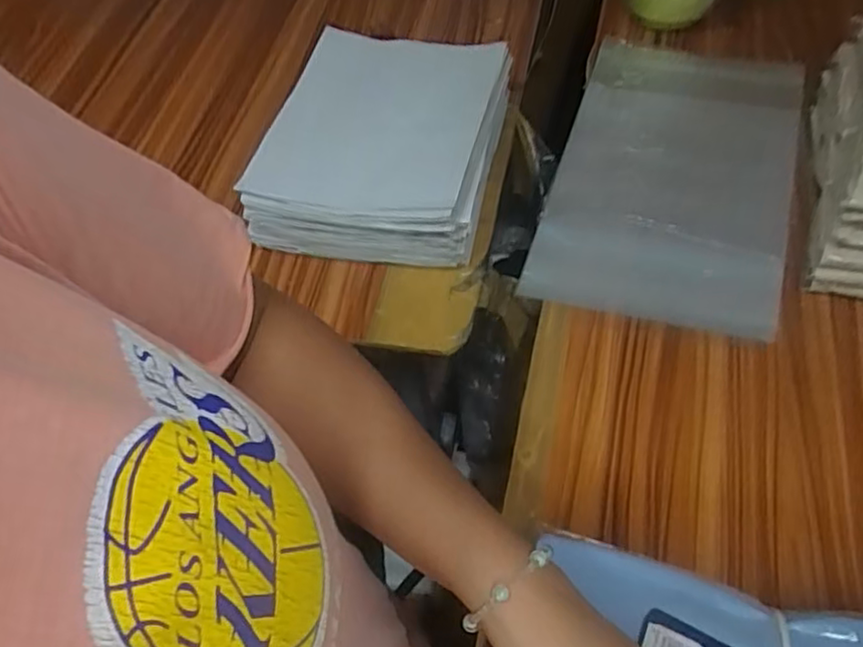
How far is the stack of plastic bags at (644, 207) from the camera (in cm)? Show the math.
Edges: (688, 54), (643, 320)
True size: about 27.2 cm
Size in pixels = sqrt((688 - 643)^2 + (320 - 54)^2) = 270 px
Focal length: about 650 px
Depth = focal length * true size / size in pixels = 650 * 27.2 / 270 = 65.5 cm
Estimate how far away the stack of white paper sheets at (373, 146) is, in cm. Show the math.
Edges: (250, 158), (493, 157)
True size: about 24.7 cm
Size in pixels = sqrt((493 - 250)^2 + (158 - 157)^2) = 243 px
Depth = focal length * true size / size in pixels = 650 * 24.7 / 243 = 66.1 cm
